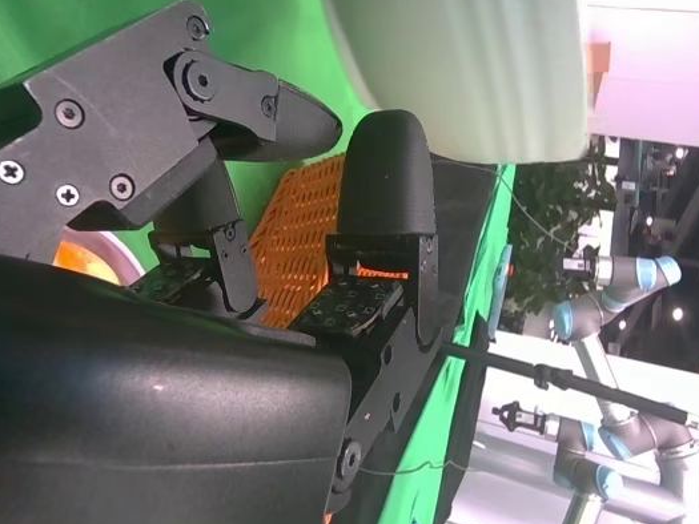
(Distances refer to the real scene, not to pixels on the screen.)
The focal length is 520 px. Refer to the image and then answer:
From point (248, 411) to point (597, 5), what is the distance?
8.303 ft

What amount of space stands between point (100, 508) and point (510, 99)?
0.736ft

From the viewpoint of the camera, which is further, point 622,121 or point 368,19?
point 622,121

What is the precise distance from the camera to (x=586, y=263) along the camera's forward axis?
1.255 meters

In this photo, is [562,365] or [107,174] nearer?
[107,174]

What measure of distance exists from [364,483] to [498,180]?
708 millimetres

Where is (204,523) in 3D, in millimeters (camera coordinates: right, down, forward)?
(-22, 40, 81)

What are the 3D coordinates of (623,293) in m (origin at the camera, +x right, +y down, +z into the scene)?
(0.683, 0.078, 1.272)

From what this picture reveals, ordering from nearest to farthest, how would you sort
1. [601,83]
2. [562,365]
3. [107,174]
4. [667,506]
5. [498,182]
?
[107,174], [498,182], [667,506], [562,365], [601,83]

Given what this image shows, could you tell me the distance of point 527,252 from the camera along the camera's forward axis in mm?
4132

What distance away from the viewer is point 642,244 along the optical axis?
17.425 ft

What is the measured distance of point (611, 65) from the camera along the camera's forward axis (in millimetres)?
2303

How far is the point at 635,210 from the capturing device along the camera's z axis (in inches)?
208.89

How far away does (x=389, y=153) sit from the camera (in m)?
0.158

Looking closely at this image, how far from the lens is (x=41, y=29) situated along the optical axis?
0.197 meters

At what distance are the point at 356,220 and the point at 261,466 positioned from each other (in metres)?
0.088

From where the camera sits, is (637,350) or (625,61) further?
(637,350)

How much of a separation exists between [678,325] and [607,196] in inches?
68.09

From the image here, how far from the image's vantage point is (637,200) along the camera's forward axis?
529.0 centimetres

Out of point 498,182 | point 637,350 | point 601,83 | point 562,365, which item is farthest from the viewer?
point 637,350

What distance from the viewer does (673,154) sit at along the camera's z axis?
5169 millimetres

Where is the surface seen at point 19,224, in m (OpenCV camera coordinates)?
(-0.054, -0.006, 0.084)

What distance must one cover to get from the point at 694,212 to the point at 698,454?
4521mm
